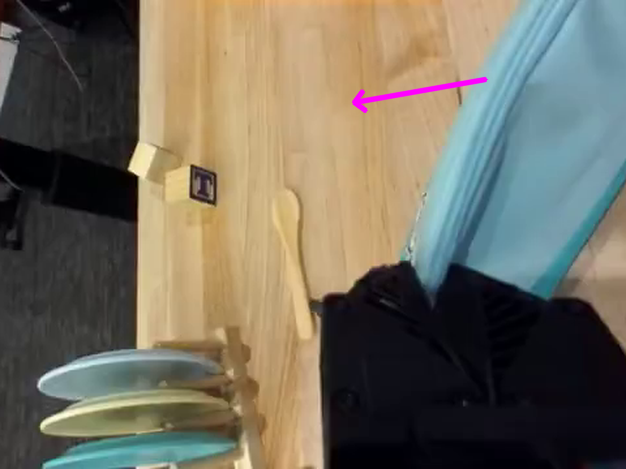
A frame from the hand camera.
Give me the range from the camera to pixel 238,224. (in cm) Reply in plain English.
About 38.2 cm.
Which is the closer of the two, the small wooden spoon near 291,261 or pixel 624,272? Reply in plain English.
Pretty sure it's pixel 624,272.
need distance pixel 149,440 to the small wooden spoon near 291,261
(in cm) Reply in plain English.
It's about 14.5 cm.
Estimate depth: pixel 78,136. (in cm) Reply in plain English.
The depth is 225.6 cm.
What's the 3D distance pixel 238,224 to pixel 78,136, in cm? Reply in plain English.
roughly 219.6 cm
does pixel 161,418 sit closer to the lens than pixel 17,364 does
yes
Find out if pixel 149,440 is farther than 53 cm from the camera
no
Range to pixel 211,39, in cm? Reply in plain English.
Around 43.9 cm.
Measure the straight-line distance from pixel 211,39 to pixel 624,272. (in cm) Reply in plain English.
~37.7 cm
